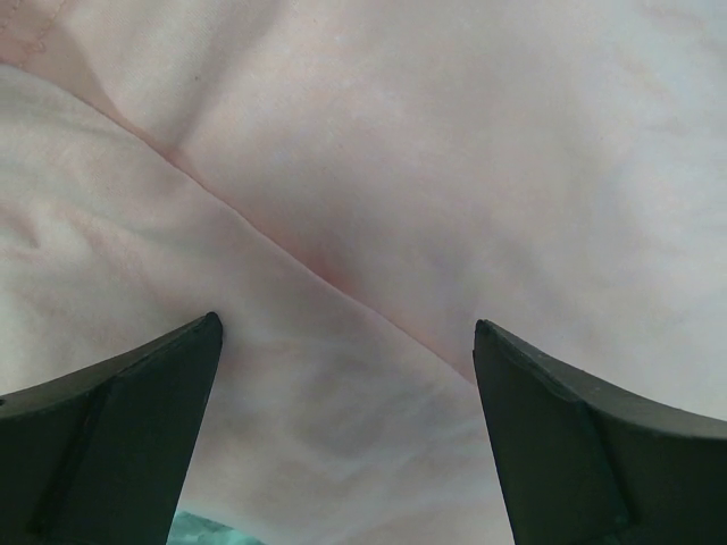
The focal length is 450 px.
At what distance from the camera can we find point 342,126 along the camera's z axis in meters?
0.14

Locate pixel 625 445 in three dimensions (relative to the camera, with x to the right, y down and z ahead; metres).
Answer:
(0.037, 0.024, 0.062)

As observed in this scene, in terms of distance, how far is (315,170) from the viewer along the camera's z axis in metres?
0.14

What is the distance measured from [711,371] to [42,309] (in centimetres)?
28.4

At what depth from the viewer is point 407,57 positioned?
14.1cm

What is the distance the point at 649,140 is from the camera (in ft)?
0.56

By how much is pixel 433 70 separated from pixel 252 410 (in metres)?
0.13

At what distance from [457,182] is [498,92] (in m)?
0.03

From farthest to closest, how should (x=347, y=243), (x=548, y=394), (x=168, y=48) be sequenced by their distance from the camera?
(x=347, y=243) > (x=168, y=48) > (x=548, y=394)

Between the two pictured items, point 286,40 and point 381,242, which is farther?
point 381,242

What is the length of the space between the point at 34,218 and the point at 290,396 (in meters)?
0.10

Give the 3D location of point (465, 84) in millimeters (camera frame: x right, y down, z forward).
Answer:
(35, -64, 148)

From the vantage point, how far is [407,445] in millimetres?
177

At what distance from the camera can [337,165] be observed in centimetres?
14.7

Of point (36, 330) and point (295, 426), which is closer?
point (36, 330)

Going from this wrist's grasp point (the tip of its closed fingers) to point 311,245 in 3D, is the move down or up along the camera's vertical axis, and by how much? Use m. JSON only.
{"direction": "up", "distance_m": 0.028}

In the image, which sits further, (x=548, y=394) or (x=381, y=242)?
(x=381, y=242)

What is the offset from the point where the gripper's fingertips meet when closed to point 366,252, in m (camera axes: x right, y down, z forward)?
(0.007, -0.026, 0.008)

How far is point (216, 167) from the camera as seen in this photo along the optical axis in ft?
0.45

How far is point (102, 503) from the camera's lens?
0.278 feet

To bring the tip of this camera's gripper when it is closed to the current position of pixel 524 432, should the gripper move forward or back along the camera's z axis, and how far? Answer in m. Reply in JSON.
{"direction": "back", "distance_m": 0.048}

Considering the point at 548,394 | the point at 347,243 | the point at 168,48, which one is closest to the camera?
the point at 548,394

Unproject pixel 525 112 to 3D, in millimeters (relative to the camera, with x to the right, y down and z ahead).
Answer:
(57, -57, 155)

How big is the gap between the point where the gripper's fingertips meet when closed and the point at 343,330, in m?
0.01

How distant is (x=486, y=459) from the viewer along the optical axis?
187 millimetres

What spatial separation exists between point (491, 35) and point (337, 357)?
0.12m

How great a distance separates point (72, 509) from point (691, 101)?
226 millimetres
